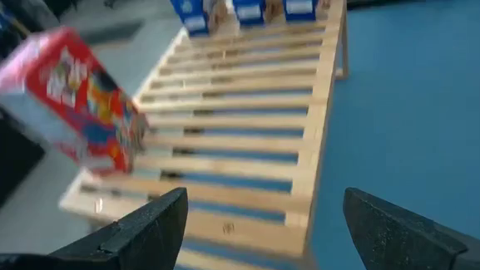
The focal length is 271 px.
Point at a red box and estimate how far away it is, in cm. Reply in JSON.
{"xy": [65, 99], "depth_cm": 21.2}
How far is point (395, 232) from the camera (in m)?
0.075
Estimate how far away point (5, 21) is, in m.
2.936
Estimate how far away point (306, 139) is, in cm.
22.4
